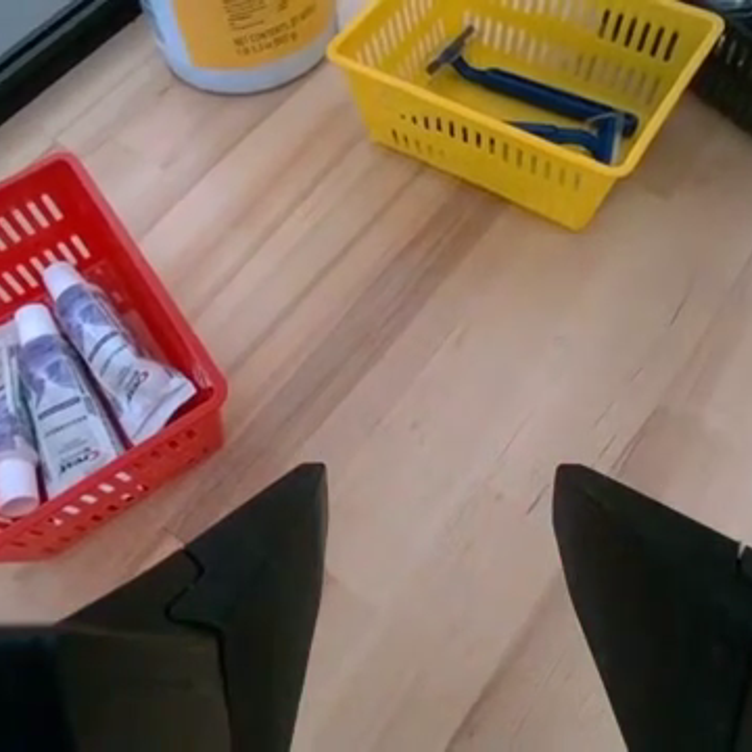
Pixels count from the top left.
Where's the red bin at (24, 377) relative to the claw, left or right?
Answer: left
Compute the depth of the red bin at (24, 377) in camera coordinates.
Answer: 29.2 centimeters
